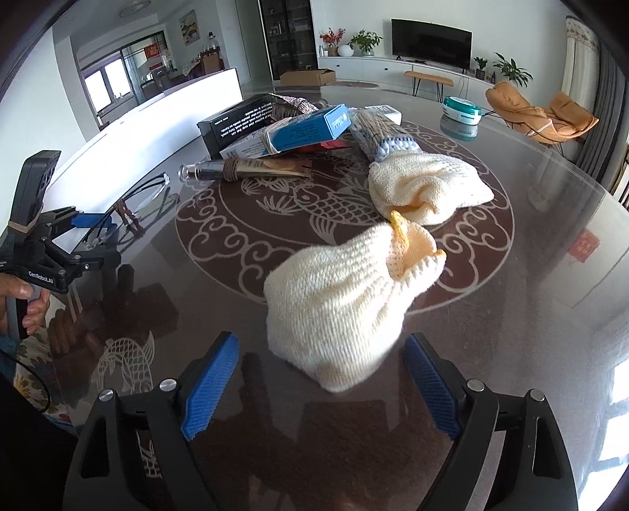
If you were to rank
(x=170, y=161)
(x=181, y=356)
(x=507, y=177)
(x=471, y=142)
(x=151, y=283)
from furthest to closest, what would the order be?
(x=170, y=161) > (x=471, y=142) > (x=507, y=177) > (x=151, y=283) > (x=181, y=356)

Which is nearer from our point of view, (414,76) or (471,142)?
(471,142)

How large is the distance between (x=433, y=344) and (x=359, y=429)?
0.06 metres

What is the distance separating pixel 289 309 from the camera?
0.306 feet

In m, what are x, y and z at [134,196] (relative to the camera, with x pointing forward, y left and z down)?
(0.247, 0.248, -0.100)

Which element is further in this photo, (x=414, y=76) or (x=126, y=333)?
(x=414, y=76)

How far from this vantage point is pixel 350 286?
3.54 inches

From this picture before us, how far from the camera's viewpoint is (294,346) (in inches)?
3.55

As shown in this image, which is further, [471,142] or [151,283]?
[471,142]

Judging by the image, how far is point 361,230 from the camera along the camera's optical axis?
166mm

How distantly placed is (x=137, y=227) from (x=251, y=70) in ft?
13.73

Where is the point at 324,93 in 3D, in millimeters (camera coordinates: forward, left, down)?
(409, -12, -368)

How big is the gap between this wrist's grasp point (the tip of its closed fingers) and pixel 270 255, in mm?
65

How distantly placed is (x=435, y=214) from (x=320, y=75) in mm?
2731

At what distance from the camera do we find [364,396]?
0.341ft

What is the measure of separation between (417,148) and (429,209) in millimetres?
91

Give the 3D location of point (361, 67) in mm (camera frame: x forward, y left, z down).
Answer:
(1902, -459, -2178)

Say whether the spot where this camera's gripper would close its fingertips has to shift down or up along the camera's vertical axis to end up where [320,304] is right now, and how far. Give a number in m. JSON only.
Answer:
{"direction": "up", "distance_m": 0.024}

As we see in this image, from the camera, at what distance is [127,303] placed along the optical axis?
148mm

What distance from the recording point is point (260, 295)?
0.14m

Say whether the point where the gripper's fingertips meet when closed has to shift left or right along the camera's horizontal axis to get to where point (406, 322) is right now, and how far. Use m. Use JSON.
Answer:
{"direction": "right", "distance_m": 0.047}

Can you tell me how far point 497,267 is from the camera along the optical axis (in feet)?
0.45

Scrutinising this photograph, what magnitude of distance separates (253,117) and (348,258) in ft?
0.82

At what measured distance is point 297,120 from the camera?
7.15 inches

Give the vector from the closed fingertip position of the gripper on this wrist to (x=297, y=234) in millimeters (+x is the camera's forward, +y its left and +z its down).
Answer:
(39, 16, -61)

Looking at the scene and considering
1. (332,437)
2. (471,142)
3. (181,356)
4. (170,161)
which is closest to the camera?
(332,437)

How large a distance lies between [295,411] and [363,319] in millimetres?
60
